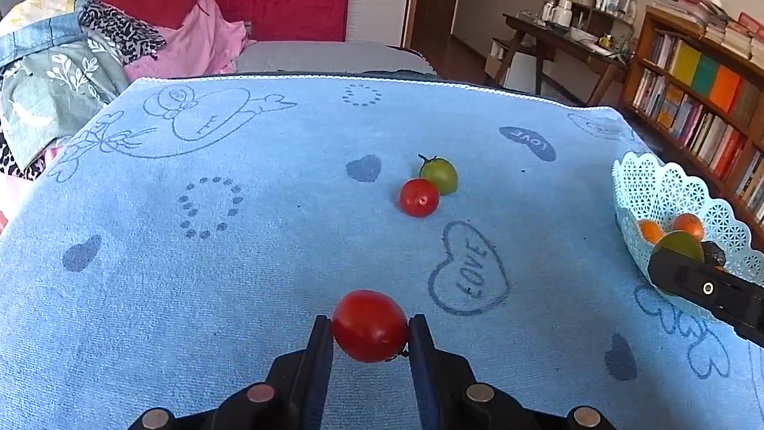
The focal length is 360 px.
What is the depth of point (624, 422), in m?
0.15
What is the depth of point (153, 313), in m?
0.17
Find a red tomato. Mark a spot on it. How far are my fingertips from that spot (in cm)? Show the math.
Where the fingertips would meet: pixel (369, 327), depth ≈ 13.1 cm
Red tomato: pixel (369, 324), depth ≈ 11.5 cm
Ahead = object depth - fingertip depth = 11.5 - 13.1 = -1.6 cm
Right of the fingertips ≈ 0.0 cm
Down from the fingertips ≈ -0.5 cm
Total distance = √(ahead² + right² + down²) = √((-1.6)² + 0.0² + (-0.5)²) = 1.7 cm
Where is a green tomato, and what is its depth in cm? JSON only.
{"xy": [436, 170], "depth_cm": 27.0}
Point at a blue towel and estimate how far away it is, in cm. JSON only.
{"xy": [179, 251], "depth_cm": 20.6}
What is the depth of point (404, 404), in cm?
16.0
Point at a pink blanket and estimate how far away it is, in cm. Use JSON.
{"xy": [208, 43], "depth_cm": 132.8}
